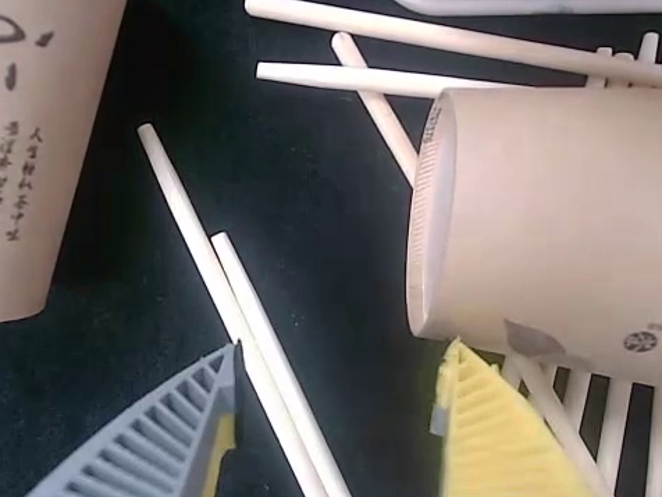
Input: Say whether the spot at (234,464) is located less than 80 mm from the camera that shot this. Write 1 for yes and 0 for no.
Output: 0
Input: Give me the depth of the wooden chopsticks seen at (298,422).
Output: 167 mm
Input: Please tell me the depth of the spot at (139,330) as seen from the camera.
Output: 172 mm
